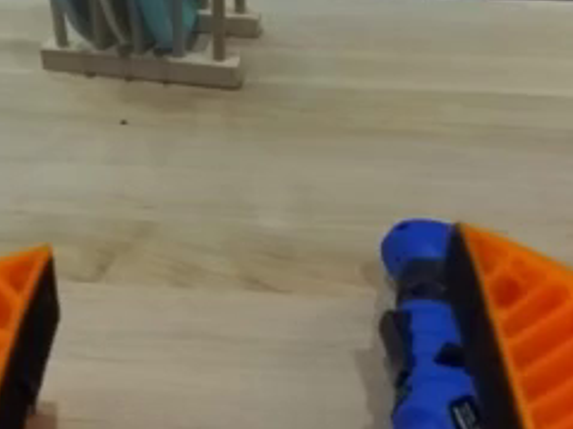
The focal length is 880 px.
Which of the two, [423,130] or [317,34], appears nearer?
[423,130]

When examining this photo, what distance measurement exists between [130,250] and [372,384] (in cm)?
13.5

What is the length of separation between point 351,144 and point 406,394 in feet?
0.671

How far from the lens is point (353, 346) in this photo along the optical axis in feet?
1.265

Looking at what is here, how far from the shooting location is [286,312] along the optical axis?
1.308 feet

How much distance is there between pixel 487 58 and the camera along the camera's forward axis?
589mm

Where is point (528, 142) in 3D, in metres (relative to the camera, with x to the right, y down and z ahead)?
(0.138, -0.042, 0.514)

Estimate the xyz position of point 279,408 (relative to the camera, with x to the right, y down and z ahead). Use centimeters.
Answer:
(-0.3, 7.9, 35.7)

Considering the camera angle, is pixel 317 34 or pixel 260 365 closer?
pixel 260 365

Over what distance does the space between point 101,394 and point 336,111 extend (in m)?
0.244

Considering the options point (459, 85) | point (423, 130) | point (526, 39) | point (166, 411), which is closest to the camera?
point (166, 411)

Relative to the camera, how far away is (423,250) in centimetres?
38.5

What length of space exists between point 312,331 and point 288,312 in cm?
1.5

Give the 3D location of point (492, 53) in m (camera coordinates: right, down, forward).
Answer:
(0.136, -0.107, 0.593)

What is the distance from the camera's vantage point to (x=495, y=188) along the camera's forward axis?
0.479 meters

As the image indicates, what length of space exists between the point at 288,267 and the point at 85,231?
0.340 feet

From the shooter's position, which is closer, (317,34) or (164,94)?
(164,94)

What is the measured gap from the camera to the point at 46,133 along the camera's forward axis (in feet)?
1.635

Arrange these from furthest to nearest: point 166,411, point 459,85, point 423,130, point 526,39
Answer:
point 526,39 > point 459,85 > point 423,130 > point 166,411

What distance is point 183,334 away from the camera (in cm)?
38.5

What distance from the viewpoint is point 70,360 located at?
370 millimetres

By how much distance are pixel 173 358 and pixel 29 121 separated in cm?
20.4

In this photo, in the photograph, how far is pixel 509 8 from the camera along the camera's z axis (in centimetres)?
64.9
